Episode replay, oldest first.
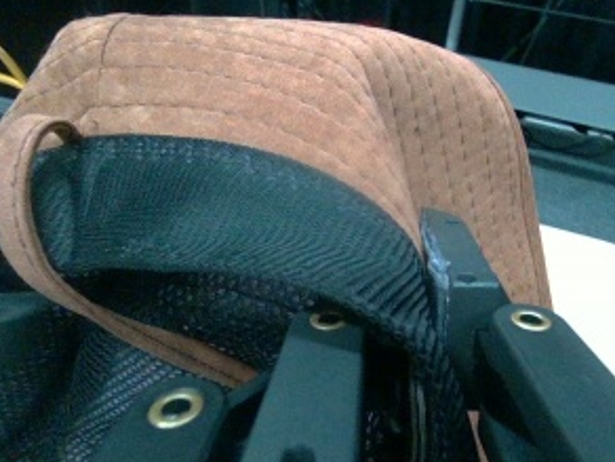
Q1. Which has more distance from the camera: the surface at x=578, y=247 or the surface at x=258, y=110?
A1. The surface at x=578, y=247.

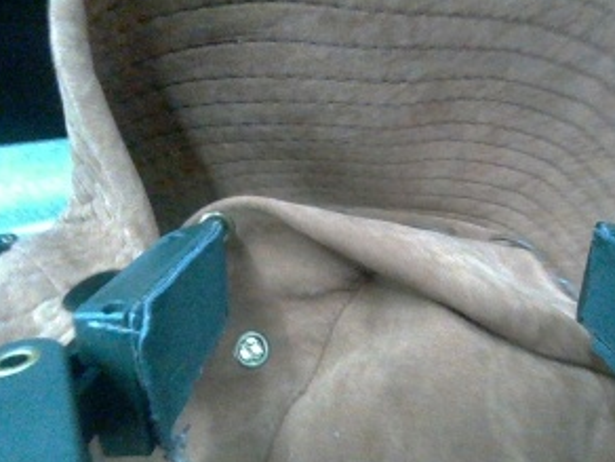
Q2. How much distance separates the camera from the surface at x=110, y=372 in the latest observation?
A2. Approximately 7.0 centimetres.

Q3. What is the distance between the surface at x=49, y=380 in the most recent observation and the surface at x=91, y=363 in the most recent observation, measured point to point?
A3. Approximately 0.8 centimetres.

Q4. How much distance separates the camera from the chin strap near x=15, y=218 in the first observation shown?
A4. Approximately 8.4 centimetres.

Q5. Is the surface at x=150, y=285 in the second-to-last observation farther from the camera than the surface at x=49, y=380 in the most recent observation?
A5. Yes.

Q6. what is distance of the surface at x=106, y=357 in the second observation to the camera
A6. Approximately 6.9 centimetres.

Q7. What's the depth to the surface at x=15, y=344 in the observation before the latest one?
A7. Approximately 8.8 centimetres.

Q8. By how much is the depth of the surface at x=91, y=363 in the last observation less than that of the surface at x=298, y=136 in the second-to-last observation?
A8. 2.8 centimetres.

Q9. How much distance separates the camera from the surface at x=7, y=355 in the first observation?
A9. Approximately 8.8 centimetres.

